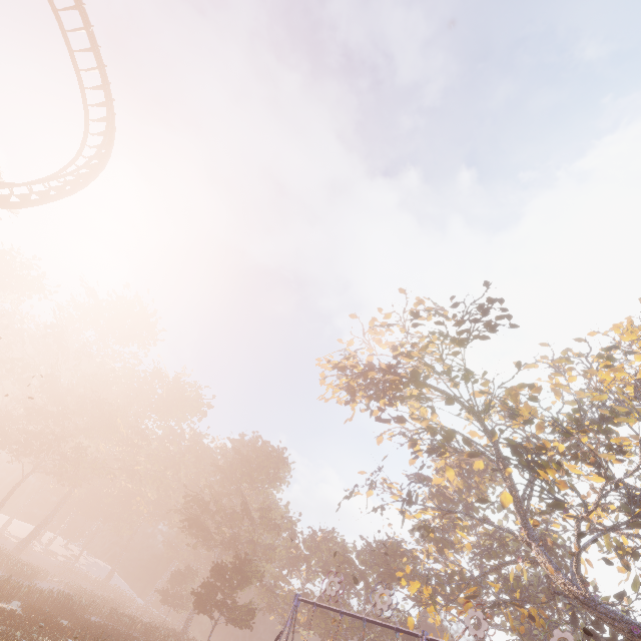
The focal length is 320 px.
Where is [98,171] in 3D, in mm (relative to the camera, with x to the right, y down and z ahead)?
(-13206, -8853, 19078)

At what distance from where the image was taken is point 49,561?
58000 mm

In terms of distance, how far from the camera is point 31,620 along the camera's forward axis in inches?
738

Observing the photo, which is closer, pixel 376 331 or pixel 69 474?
pixel 376 331

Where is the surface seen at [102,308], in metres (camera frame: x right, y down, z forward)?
(-42.84, -2.27, 63.03)

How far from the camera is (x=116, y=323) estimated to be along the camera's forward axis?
62.3 m

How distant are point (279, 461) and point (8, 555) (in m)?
35.4

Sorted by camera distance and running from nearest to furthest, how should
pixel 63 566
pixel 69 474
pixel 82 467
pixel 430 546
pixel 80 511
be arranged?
pixel 430 546
pixel 82 467
pixel 69 474
pixel 63 566
pixel 80 511

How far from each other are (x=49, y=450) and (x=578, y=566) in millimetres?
57714

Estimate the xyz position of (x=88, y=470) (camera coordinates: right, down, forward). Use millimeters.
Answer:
(-35878, 23170, 49594)

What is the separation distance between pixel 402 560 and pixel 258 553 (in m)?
21.6

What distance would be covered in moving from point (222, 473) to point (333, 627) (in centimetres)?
2664

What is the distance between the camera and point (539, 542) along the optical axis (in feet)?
66.7

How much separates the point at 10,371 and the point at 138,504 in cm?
3849

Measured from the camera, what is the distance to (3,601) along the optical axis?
21.1 m

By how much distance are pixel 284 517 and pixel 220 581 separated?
789 inches

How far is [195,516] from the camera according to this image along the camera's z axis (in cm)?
4478

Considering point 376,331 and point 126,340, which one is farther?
point 126,340

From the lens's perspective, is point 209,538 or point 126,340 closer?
point 209,538

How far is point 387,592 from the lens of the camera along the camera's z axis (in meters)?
13.0

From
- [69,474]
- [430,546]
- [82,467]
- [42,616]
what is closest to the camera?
[42,616]

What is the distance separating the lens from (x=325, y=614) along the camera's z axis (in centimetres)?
3969

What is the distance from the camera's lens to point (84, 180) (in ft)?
60.5
